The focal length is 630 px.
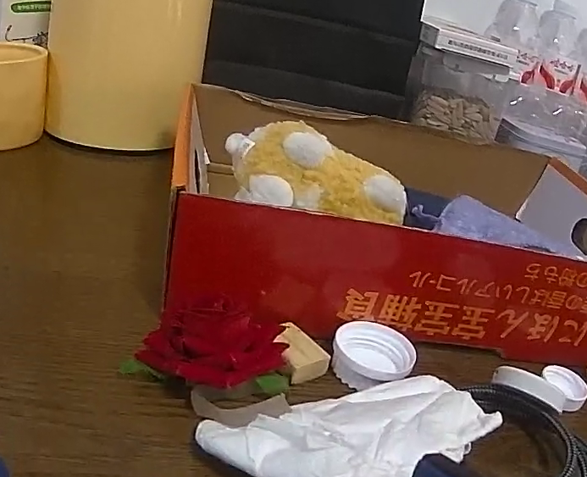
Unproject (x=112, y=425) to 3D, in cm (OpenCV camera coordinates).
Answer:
(-7.2, 7.4, 23.7)

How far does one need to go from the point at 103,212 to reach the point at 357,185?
0.173m

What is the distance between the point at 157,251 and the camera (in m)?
0.375

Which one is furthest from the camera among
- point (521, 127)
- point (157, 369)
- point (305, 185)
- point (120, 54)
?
point (521, 127)

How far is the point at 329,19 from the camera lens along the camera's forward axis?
63.5 centimetres

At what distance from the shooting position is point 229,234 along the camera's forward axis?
0.287 metres

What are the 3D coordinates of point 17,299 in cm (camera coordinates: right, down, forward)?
(-14.0, 2.9, 29.9)

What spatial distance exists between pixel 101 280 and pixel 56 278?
0.025 metres

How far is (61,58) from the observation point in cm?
48.7

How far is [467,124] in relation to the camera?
68.0cm

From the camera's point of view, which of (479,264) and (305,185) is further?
(305,185)

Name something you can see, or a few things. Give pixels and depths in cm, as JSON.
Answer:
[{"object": "tissue", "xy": [351, 437], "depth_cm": 21.8}, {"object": "red cardboard box", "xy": [428, 280], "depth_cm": 31.1}, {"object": "yellow spotted plush", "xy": [313, 174], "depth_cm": 34.0}]

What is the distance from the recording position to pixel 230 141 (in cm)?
36.9

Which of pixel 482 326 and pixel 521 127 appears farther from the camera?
pixel 521 127

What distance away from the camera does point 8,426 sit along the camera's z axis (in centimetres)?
22.2

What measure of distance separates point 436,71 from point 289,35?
0.529ft

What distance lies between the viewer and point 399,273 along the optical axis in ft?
1.007

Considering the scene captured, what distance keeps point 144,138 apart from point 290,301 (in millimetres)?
265
